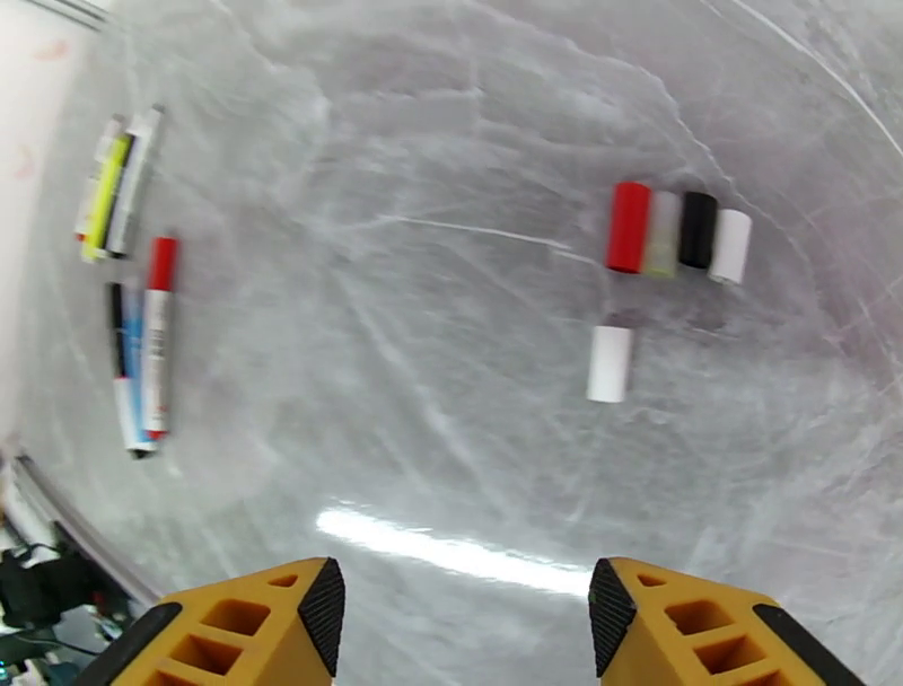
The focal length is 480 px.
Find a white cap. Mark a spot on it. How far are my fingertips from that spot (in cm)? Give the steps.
Where the fingertips would meet: at (474, 582), depth ~ 9.0 cm
White cap: at (610, 358), depth ~ 19.3 cm
Ahead = object depth - fingertip depth = 19.3 - 9.0 = 10.3 cm
Right of the fingertips ~ 5.9 cm
Down from the fingertips ~ -4.4 cm
Distance = sqrt(ahead**2 + right**2 + down**2) = sqrt(10.3**2 + 5.9**2 + (-4.4)**2) = 12.7 cm
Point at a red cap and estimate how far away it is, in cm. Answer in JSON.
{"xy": [164, 246], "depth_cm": 28.3}
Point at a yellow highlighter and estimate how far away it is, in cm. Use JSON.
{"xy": [111, 177], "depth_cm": 31.9}
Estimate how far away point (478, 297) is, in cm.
22.3
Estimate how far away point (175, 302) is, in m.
0.292
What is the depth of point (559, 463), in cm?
21.1
